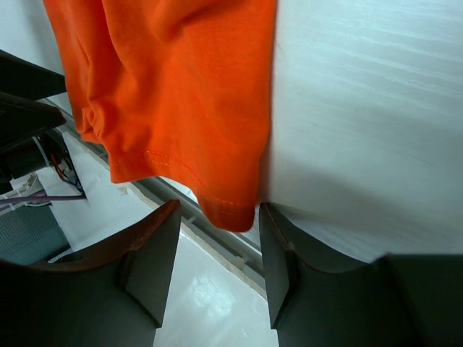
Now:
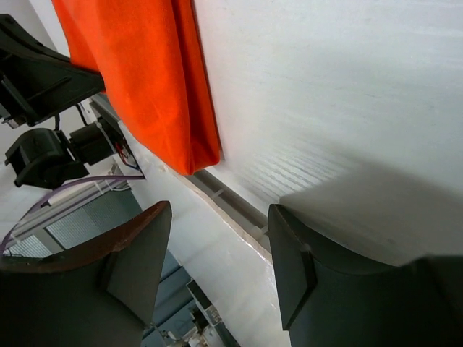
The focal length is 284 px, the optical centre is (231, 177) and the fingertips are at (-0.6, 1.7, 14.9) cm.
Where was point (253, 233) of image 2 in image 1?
[237, 263]
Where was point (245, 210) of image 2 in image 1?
[225, 241]
